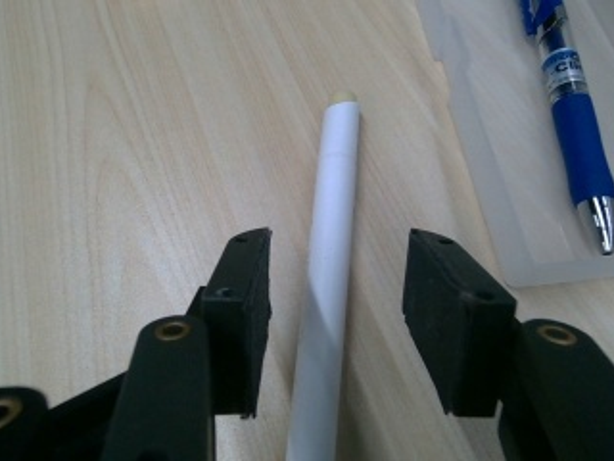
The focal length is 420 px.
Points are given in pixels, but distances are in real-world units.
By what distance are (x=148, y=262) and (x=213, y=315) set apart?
0.08 meters

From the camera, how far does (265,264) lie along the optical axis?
0.09 m

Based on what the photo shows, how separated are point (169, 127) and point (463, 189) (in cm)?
11.0

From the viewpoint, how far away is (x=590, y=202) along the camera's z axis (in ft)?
0.41

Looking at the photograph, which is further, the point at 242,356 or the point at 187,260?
the point at 187,260

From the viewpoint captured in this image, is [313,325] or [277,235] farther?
[277,235]

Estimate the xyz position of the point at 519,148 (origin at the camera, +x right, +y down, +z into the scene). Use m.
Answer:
(0.074, -0.028, 0.146)

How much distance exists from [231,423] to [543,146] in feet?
0.45

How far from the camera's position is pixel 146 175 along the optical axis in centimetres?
15.1

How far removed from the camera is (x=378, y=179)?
14.5cm

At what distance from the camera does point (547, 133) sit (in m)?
0.15

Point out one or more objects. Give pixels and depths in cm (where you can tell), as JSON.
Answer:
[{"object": "white pen", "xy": [330, 260], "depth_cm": 12.4}, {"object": "clear plastic case", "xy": [503, 239]}]

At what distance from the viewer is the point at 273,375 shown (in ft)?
0.39

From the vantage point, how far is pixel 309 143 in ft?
0.50

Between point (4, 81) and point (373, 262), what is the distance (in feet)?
0.57

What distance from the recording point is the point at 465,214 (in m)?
0.14

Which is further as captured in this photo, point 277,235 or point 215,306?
point 277,235

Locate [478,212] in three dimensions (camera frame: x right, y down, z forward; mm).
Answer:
(56, -6, 137)
